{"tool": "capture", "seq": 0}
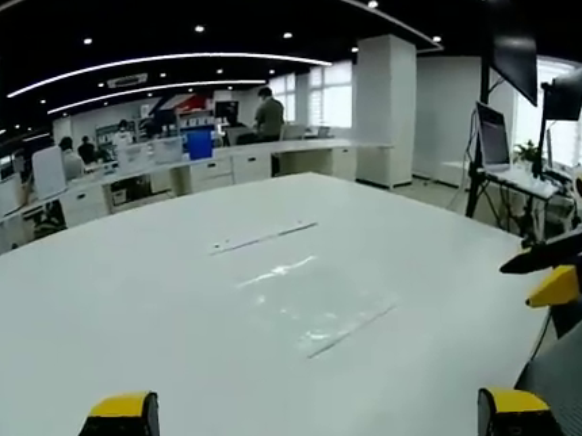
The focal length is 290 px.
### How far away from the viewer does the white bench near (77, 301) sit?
around 0.43 m

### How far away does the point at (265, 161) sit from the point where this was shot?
around 2.69 m

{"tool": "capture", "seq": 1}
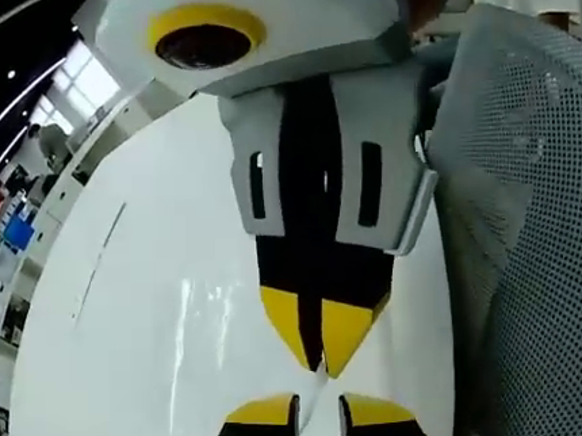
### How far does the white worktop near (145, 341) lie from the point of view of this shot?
around 0.28 m

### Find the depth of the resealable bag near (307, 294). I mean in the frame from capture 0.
around 0.45 m

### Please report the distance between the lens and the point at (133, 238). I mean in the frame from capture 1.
around 0.44 m

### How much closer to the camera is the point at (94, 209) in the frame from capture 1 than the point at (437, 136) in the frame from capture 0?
3.64 m

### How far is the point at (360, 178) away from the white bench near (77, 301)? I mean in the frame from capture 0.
around 4.28 m

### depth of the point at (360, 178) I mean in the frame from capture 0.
around 4.36 m

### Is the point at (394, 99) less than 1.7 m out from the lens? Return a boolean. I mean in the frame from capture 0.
false

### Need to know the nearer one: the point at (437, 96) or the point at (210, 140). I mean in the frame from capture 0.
the point at (210, 140)

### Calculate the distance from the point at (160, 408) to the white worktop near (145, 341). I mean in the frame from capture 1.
around 0.09 m

